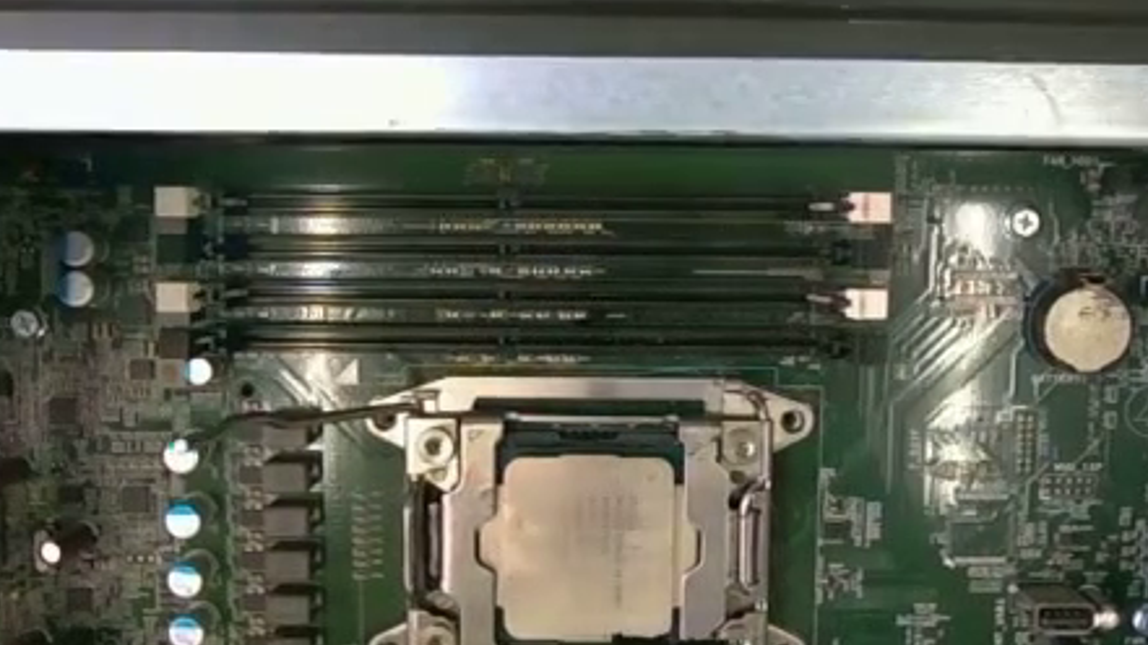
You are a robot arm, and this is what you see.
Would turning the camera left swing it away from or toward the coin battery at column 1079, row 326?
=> Away from.
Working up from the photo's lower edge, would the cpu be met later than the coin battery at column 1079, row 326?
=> No.
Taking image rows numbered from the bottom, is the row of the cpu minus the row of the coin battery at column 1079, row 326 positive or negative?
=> Negative.
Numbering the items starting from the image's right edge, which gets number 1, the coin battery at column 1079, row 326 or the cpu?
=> The coin battery.
